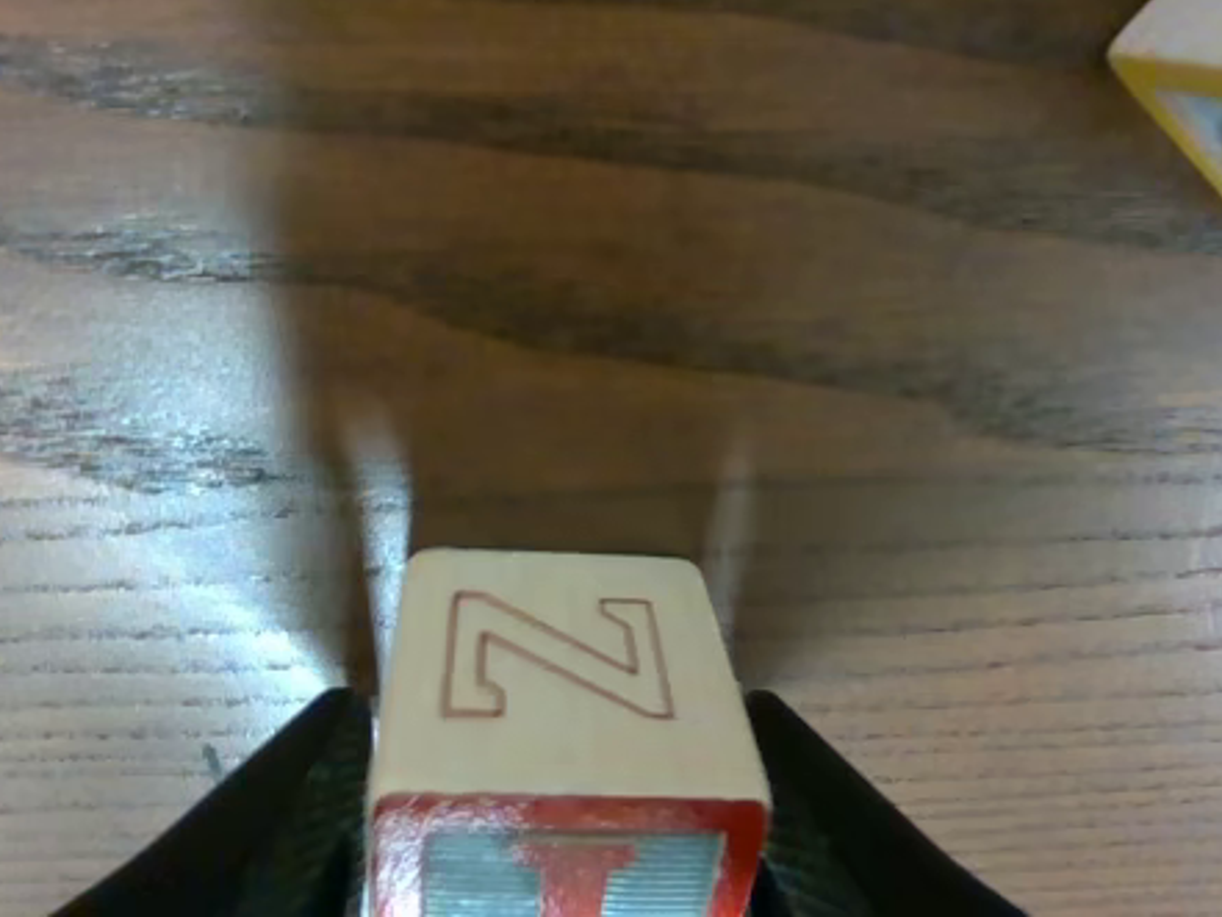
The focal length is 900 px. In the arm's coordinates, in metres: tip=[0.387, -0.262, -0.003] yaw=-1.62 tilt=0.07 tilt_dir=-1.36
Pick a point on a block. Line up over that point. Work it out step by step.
Block: at (569, 788)
Where the gripper would land: (531, 699)
Offset right in the image ~ 0.001 m
Offset up in the image ~ 0.018 m, ignoring height (the point only appears below the landing spot because of the viewpoint)
Image right, in the arm's axes = (cos(yaw), sin(yaw)) = (cos(-1.62), sin(-1.62)) = (-0.049, -0.999)
Image up, in the arm's axes = (-sin(yaw), cos(yaw)) = (0.999, -0.049)
Move = offset right * image right + offset up * image up = 0.001 * (-0.049, -0.999) + 0.018 * (0.999, -0.049) = (0.018, -0.002) m
Target = tip + move = (0.387, -0.262) + (0.018, -0.002) = (0.405, -0.264) m
Distance to move = sqrt(0.018**2 + (-0.002)**2) = 0.018 m
Lined up to begin with (within 0.02 m)? 0.018 < 0.02, so yes
